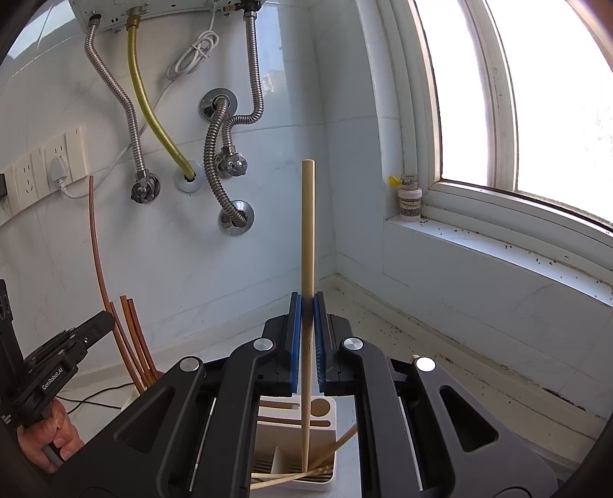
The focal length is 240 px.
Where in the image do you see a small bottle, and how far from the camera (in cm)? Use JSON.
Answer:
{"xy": [409, 203], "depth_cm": 37.7}

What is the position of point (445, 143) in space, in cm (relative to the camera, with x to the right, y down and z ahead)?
(25.4, -17.9, 34.4)

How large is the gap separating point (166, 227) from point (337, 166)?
1.154ft

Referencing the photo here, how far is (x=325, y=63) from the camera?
0.38m

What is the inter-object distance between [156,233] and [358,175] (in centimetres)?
38.2

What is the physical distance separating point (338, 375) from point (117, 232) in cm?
40.7

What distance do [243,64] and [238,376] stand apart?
0.46 metres

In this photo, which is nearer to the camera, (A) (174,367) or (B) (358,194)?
(A) (174,367)

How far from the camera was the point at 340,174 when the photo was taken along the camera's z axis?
0.47m

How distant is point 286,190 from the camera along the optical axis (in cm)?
45.8

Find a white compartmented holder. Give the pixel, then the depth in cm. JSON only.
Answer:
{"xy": [324, 416], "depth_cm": 15.3}

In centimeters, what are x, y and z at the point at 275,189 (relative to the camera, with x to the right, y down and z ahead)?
(-5.7, -10.2, 44.3)

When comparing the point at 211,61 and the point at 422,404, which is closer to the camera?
the point at 422,404

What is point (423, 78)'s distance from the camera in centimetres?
29.9

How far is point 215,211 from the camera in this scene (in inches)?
15.53

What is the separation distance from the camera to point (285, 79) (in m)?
0.38

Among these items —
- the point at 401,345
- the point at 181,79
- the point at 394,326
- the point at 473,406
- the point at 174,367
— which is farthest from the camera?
the point at 394,326

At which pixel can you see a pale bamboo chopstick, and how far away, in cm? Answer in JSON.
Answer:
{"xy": [307, 238], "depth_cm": 12.0}

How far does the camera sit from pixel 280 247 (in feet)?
1.60

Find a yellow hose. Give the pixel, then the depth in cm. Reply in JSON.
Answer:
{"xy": [153, 126], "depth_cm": 25.8}

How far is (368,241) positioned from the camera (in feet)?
1.53
